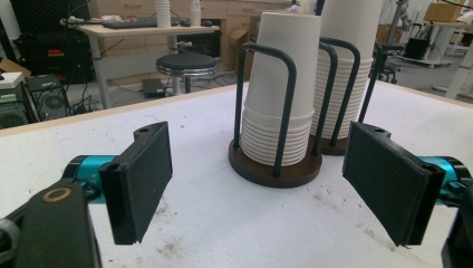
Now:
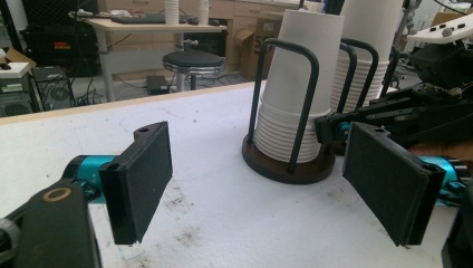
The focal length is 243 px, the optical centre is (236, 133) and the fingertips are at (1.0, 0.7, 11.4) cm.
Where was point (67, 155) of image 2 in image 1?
[52, 170]
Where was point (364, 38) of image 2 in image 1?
[345, 37]
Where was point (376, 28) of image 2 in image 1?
[356, 27]
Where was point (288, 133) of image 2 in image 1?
[270, 136]
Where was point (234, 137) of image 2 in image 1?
[221, 142]
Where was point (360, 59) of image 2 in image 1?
[343, 58]
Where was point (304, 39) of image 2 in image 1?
[281, 41]
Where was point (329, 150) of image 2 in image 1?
[316, 151]
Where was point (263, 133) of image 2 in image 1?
[248, 137]
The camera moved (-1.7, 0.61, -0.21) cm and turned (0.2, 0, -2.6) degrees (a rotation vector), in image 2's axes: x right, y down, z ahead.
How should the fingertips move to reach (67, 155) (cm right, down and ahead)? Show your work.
Match in image 1: (52, 170)
Lens distortion: small
Corrected for the turn = (52, 170) rotated by (-0.2, 0, 2.6) degrees = (50, 162)
Disparity in x = 50 − 67 = -17 px
Pixels from centre = 50 − 236 = -186 px
Depth = (focal length × move right − pixels from centre × move ahead) / disparity = (243 × (-1.7) − (-186) × (-0.21)) / (-17) = (-413.1 − 39.06) / (-17) = -452.16 / (-17) = 26.6 cm
Right of the camera ≈ -18.7 cm
Down from the camera ≈ 2.4 cm
Offset = (right, down, depth) − fingertips = (-18.7, 2.4, 26.6) − (1.0, 0.7, 11.4) = (-19.7, 1.7, 15.2) cm
Would the fingertips close on that exact spot? no
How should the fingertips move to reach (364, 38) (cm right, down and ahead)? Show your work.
Match in image 1: (345, 37)
Lens distortion: small
Corrected for the turn = (345, 37) rotated by (-0.2, 0, 2.6) degrees = (349, 43)
Disparity in x = 349 − 364 = -15 px
Pixels from centre = 349 − 236 = 113 px
Depth = (focal length × move right − pixels from centre × move ahead) / disparity = (243 × (-1.7) − 113 × (-0.21)) / (-15) = (-413.1 − (-23.73)) / (-15) = -389.37 / (-15) = 26.0 cm
Right of the camera ≈ 13.8 cm
Down from the camera ≈ -10.3 cm
Offset = (right, down, depth) − fingertips = (13.8, -10.3, 26.0) − (1.0, 0.7, 11.4) = (12.8, -11.0, 14.6) cm
Would the fingertips close on that exact spot? no
